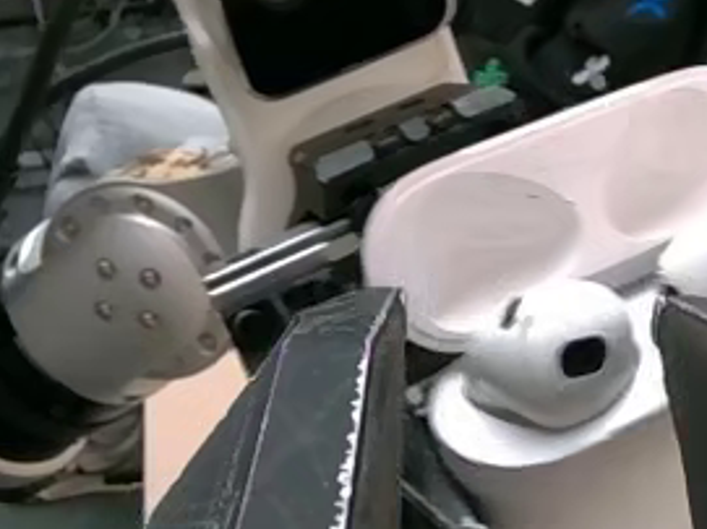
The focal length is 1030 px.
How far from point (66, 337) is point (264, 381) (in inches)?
8.26

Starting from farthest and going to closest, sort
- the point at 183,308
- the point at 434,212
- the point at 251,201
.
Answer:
the point at 183,308 → the point at 251,201 → the point at 434,212

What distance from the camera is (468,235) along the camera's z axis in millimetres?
150

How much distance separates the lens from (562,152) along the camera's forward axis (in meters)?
0.150

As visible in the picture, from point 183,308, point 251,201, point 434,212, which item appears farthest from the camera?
point 183,308

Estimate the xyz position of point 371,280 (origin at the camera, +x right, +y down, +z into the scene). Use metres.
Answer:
(0.003, 0.002, 0.151)

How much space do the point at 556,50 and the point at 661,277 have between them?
39.77 inches

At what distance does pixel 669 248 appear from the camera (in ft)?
0.466

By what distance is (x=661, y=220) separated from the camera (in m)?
0.148

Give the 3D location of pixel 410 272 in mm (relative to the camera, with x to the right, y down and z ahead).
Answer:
(9, 1, 150)

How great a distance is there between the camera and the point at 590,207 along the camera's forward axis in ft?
0.489

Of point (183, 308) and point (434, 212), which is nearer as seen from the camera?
point (434, 212)

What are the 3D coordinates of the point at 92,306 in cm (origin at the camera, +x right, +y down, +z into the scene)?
(-6.4, 1.0, 26.6)

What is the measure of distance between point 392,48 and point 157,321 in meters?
0.116

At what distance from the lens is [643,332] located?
0.135 metres

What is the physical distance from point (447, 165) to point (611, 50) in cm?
98.7

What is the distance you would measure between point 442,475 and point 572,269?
3.6 centimetres

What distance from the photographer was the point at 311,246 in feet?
0.572

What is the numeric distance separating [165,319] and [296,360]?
0.190 metres

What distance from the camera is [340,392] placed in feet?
0.238

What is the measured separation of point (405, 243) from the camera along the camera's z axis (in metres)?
0.150
